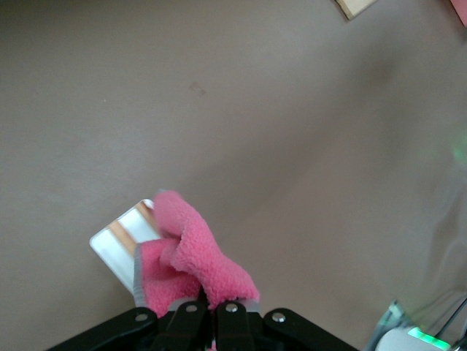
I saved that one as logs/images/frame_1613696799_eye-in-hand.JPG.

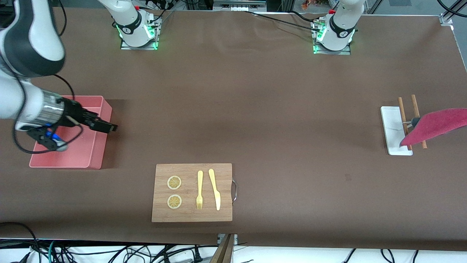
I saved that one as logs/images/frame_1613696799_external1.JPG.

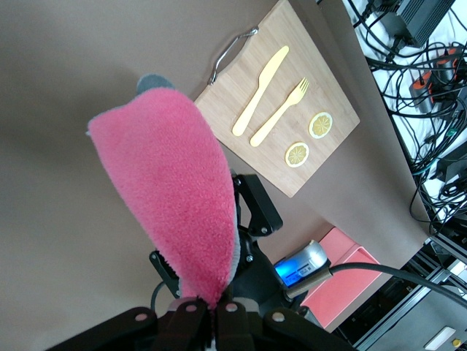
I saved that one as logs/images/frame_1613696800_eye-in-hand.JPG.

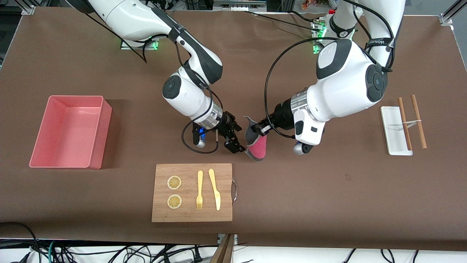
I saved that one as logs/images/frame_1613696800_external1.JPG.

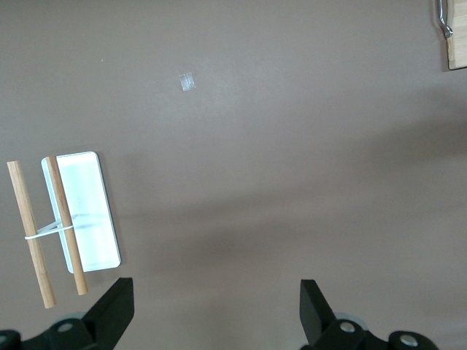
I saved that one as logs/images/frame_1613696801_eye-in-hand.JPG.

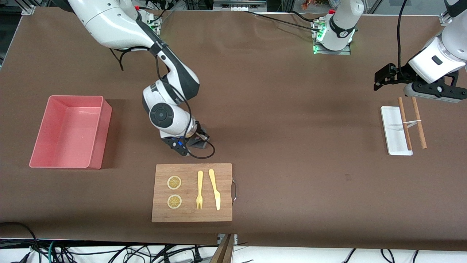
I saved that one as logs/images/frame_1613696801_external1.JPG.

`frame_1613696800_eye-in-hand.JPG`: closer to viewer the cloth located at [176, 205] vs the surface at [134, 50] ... the cloth located at [176, 205]
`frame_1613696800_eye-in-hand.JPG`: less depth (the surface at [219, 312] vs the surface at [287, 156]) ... the surface at [219, 312]
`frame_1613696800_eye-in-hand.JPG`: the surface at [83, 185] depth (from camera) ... 45.7 cm
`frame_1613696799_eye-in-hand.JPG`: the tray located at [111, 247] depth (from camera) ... 42.2 cm
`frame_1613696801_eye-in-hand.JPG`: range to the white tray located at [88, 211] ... 56.3 cm
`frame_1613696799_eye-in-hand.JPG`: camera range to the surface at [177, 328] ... 10.2 cm
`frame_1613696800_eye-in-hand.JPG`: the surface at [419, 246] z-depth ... 115.1 cm
